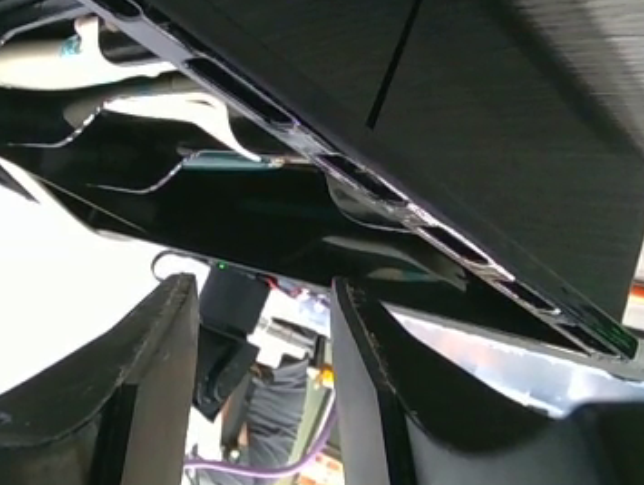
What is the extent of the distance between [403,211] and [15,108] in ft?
0.777

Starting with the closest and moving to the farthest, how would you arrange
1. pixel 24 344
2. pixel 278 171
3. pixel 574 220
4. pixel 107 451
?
pixel 107 451, pixel 574 220, pixel 278 171, pixel 24 344

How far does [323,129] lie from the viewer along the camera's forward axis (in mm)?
104

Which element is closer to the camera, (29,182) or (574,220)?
(574,220)

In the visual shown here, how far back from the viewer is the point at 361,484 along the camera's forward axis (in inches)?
3.74

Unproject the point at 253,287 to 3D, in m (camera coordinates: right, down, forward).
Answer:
(-0.065, 0.042, 0.665)

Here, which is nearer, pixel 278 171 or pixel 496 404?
pixel 496 404

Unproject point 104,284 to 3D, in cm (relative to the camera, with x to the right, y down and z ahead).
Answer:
(-28.9, 5.5, 93.0)

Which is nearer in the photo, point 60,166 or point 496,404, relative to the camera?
point 496,404

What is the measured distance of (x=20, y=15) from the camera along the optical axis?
23.0 cm

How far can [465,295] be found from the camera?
0.219 meters

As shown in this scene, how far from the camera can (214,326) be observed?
64.4cm

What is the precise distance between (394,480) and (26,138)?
277 millimetres

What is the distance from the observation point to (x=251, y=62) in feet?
0.307

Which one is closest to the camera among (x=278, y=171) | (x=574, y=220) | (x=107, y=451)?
(x=107, y=451)

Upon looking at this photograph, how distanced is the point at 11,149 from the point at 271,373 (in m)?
1.549

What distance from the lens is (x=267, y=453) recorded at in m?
1.866

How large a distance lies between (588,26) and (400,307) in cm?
11.6

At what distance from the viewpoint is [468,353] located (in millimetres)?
670

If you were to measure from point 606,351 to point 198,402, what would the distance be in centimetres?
48.9

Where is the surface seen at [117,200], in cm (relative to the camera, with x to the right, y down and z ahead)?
(-10.0, -2.0, 34.1)

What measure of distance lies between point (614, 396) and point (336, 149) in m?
0.528

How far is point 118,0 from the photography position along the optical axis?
0.275 feet
